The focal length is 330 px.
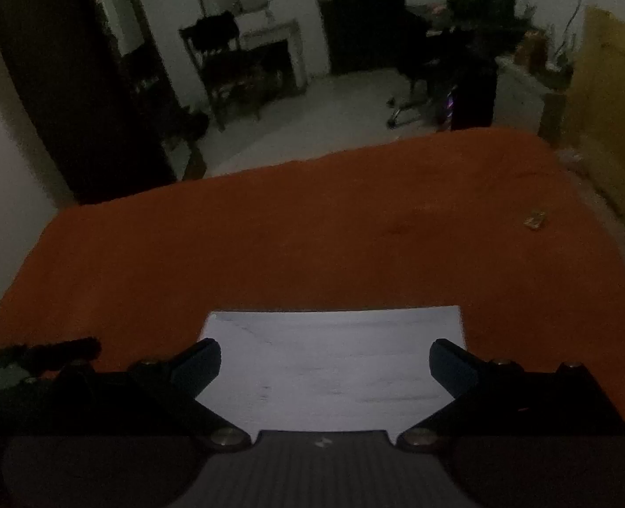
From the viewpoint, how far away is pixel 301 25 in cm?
259.9

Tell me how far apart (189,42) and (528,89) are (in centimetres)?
225.8

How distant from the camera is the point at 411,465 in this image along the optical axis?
0.046 m

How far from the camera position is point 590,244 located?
533mm

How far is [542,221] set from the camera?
23.83 inches

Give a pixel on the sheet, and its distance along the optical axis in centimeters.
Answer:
(335, 346), 39.6 centimeters

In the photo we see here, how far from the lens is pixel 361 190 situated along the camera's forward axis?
0.794 meters

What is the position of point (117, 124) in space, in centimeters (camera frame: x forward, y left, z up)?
(130.1, 94.5, 62.7)

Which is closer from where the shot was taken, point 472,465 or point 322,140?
point 472,465

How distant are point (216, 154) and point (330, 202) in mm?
1745

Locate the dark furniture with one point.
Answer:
(240, 78)

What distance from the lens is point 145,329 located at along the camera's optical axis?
0.628 meters

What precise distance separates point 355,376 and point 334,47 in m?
3.215

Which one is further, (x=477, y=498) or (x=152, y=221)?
(x=152, y=221)

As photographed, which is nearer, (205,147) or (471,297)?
(471,297)

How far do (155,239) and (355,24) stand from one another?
2.836 m

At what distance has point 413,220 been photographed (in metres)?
0.696

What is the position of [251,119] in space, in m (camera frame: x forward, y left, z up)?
(2.512, 0.502, 1.101)

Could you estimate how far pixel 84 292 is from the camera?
75.0 cm
